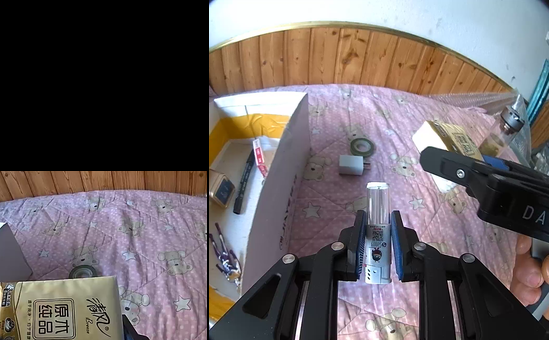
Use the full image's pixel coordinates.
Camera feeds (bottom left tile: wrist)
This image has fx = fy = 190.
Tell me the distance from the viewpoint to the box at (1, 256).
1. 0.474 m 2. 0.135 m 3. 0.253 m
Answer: 3
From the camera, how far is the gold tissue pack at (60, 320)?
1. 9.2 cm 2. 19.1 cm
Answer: 1
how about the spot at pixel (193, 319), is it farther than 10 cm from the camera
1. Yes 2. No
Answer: 1
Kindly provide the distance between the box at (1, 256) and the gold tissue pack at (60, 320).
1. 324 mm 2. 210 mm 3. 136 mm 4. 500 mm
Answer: 2
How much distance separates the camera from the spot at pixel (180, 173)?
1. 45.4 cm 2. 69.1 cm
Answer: 1
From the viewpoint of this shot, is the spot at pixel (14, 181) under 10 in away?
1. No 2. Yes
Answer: 1
